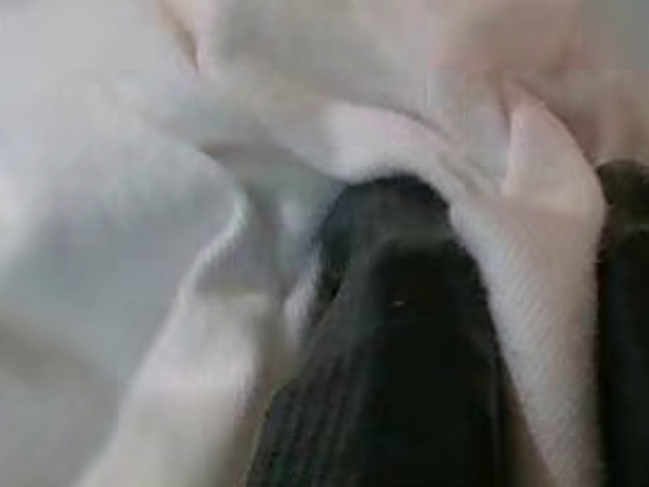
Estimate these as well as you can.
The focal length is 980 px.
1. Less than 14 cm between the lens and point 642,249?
yep
